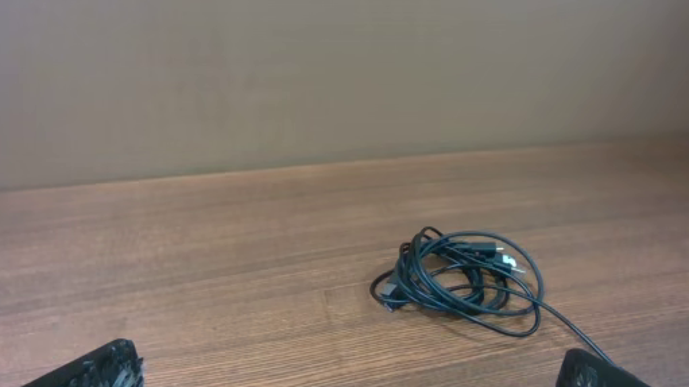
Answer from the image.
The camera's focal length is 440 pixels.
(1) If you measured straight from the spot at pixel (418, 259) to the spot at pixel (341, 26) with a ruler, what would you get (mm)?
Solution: Approx. 341 millimeters.
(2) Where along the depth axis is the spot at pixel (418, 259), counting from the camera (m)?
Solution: Approx. 0.368 meters.
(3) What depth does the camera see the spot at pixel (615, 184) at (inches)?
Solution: Approx. 22.8 inches.
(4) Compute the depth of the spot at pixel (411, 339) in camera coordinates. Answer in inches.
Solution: Approx. 13.1 inches.
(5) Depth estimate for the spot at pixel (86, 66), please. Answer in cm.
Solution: Approx. 52.6 centimeters.
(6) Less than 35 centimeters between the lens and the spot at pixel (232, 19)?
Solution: Nope.
